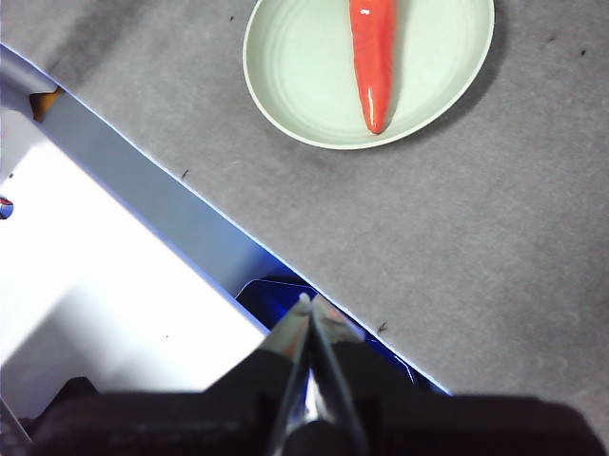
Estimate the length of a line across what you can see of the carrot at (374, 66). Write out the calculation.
Real span: about 2.9 cm
Opposite edges: (354, 66), (391, 66)
Span in pixels = 391 - 354 = 37 px
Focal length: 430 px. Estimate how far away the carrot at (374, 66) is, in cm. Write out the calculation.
Depth = focal length * real span / span in pixels = 430 * 2.9 / 37 = 33.7 cm
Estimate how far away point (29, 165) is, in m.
0.44
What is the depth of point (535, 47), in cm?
32.2
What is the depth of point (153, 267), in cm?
36.6
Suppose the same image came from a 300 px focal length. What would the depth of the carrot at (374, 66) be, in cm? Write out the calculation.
Depth = focal length * real span / span in pixels = 300 * 2.9 / 37 = 23.5 cm
